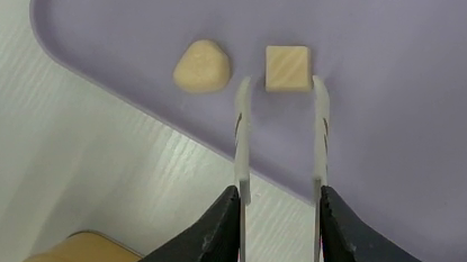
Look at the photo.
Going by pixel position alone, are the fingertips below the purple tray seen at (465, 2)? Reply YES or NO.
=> YES
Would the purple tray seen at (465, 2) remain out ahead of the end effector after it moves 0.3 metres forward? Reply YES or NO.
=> NO
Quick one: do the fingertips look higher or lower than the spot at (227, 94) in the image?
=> lower
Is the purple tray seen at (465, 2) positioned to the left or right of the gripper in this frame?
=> right
